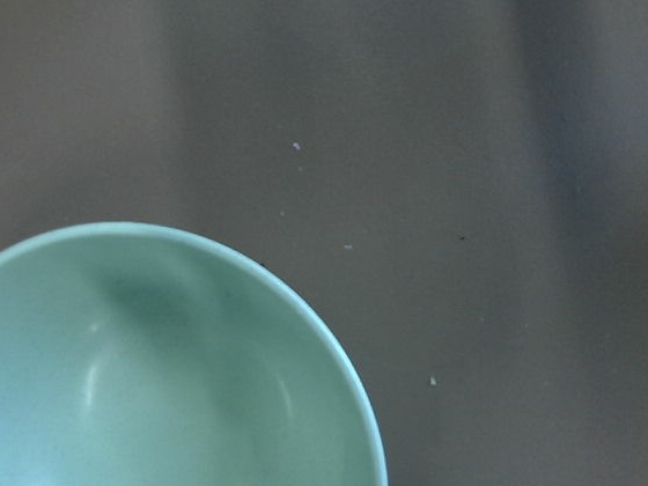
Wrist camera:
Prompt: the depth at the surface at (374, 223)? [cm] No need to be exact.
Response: In camera coordinates, the surface at (374, 223) has a depth of 18 centimetres.

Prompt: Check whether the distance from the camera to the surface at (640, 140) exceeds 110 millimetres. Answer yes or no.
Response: yes

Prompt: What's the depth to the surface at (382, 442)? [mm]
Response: Measured from the camera, the surface at (382, 442) is 180 millimetres away.

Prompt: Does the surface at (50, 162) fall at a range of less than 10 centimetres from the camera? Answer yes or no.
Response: no

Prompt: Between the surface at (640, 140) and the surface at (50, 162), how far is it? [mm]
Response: The distance separating the surface at (50, 162) and the surface at (640, 140) is roughly 202 millimetres.

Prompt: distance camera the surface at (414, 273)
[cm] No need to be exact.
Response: The camera sees the surface at (414, 273) at a depth of 18 centimetres.

